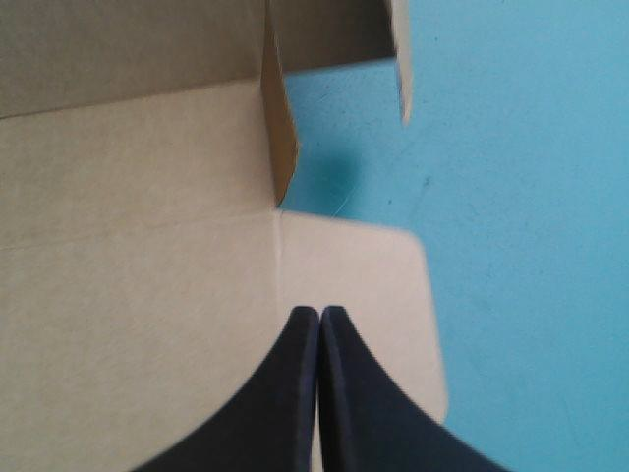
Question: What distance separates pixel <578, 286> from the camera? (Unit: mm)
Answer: 377 mm

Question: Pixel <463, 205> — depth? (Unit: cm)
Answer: 39.1 cm

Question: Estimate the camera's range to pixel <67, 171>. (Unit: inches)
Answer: 14.3 in

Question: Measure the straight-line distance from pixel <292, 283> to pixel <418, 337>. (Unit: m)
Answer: 0.098 m

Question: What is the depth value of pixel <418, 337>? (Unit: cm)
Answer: 34.8 cm

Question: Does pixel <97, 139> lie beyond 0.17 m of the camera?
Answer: yes

